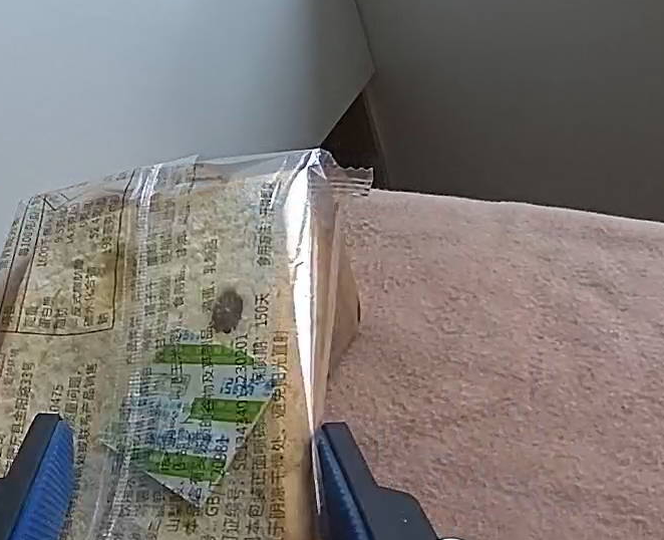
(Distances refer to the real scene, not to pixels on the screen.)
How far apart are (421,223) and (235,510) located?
0.890 feet

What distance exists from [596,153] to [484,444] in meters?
0.61

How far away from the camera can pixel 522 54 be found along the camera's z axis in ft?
2.31

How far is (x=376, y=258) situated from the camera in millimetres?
341

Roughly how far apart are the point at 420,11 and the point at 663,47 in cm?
30.6

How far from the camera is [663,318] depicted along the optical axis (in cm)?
26.2

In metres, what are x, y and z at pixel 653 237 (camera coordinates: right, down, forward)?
(0.175, -0.017, 0.300)

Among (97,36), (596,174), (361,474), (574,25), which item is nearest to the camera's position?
(361,474)

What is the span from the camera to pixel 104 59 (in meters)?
0.42

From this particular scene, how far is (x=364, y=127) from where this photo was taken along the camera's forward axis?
87.6 centimetres

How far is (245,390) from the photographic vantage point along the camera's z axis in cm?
10.9

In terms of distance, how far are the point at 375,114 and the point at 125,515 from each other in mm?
816

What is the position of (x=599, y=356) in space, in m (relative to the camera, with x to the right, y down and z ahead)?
(0.122, 0.037, 0.258)

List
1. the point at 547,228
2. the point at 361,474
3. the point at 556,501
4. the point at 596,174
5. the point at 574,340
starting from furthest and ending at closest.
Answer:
the point at 596,174 → the point at 547,228 → the point at 574,340 → the point at 556,501 → the point at 361,474

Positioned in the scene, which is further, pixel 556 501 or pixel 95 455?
pixel 556 501

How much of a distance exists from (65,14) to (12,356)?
1.146 ft

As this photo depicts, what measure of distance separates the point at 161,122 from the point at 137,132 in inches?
1.13

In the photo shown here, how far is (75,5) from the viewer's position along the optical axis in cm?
39.1

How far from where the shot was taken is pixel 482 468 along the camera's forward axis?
0.767 feet

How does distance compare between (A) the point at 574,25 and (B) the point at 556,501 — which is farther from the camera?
(A) the point at 574,25

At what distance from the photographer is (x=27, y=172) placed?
1.239 ft

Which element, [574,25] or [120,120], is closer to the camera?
[120,120]

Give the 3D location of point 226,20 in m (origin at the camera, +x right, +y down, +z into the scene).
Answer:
(-0.091, -0.234, 0.542)
